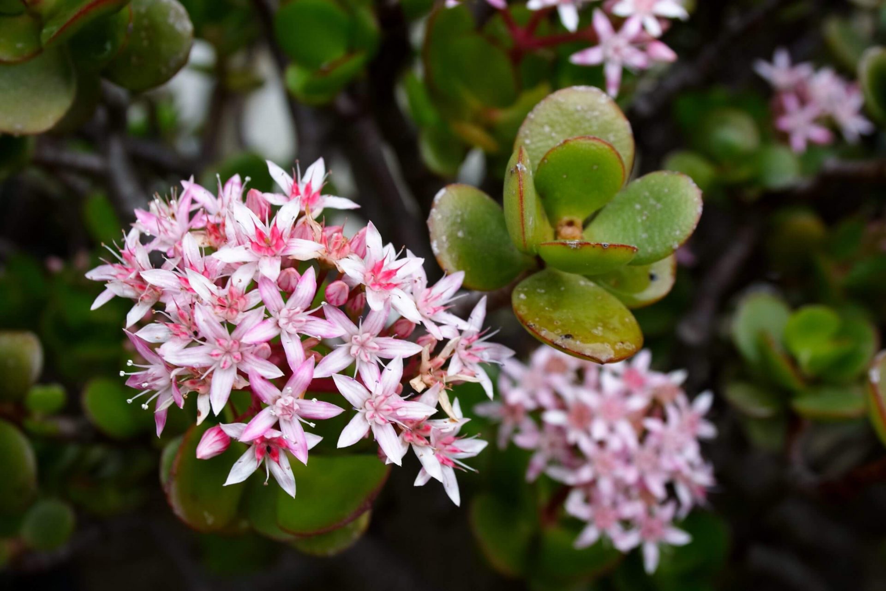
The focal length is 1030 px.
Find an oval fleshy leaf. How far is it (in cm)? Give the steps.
Position in the image: (576, 316)
Edges: (515, 288), (641, 346)
Size in pixels = sqrt((641 - 515)^2 + (346 - 288)^2) = 139 px
Actual size: about 2.0 cm
Distance from the camera = focal length * actual size / size in pixels = 1030 * 2.0 / 139 = 14.8 cm
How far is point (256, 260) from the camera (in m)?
0.14
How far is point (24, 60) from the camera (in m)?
0.16
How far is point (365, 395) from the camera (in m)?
0.14
